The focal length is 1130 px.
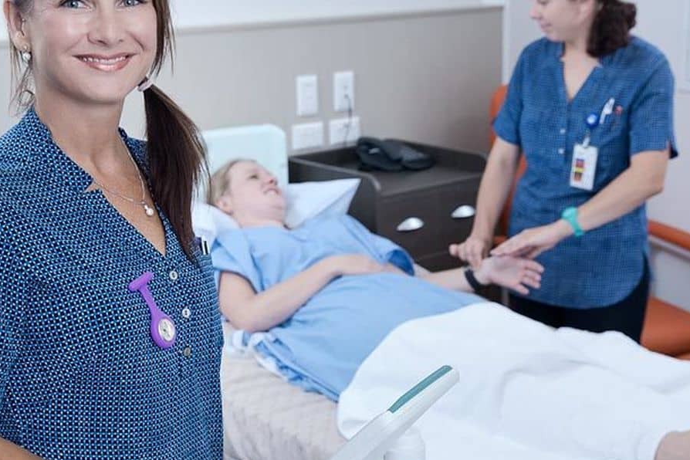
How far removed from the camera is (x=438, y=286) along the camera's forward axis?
276 cm

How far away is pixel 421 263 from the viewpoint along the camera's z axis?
3394mm

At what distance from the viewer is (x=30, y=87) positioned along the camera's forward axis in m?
1.41

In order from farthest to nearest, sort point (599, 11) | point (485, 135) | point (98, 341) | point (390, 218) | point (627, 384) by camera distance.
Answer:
point (485, 135), point (390, 218), point (599, 11), point (627, 384), point (98, 341)

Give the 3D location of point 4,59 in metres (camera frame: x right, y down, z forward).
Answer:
(-0.87, -0.44, 2.90)

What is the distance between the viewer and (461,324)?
243cm

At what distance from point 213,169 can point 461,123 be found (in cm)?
119

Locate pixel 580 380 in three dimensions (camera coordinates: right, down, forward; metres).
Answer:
(0.46, 0.29, 2.23)

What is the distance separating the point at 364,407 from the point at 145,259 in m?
1.10

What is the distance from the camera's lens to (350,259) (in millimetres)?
2707

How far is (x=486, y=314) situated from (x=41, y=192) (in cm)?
143

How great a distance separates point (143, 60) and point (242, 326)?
4.80 ft

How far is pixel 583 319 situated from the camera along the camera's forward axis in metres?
2.85

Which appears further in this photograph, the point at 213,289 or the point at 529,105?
the point at 529,105

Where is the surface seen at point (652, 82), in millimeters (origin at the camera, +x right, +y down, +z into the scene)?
(740, -356, 2729)

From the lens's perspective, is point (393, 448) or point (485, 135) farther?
point (485, 135)

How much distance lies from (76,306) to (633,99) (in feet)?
6.18

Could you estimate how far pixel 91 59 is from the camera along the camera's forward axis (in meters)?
1.24

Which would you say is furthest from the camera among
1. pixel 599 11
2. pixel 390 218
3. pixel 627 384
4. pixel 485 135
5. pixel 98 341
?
pixel 485 135

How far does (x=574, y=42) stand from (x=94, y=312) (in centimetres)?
194

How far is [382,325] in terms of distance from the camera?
250 centimetres

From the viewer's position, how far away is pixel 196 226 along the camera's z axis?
8.84 ft

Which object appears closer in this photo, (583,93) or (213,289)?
(213,289)
